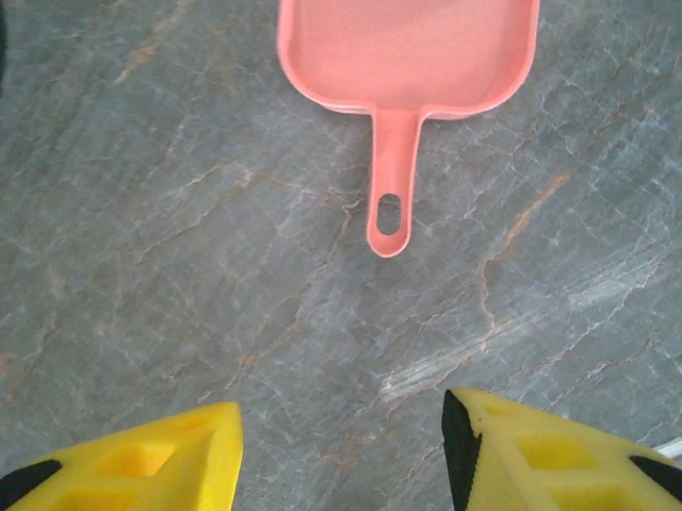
Q1. Looking at this photo, would you say point <297, 130> is nearer to the camera than point <296, 82>? Return a boolean.
A1. false

Q2. Can you see whether point <20, 18> or point <18, 419> is farther from the camera?
A2. Point <18, 419> sits farther back.

Q3. Give the depth of point <609, 467> relative to the camera.
A3. 58 mm from the camera.

Q4. Tell me if point <181, 394> is nearer to the camera than 410 mm. Return a boolean.
A4. true

Q5. Please tell me the depth of point <92, 137> as seen from the camera.
A5. Roughly 271 mm from the viewpoint.

Q6. Any idea how far point <181, 394> is from point <20, 18>?
A6. Close to 266 mm.

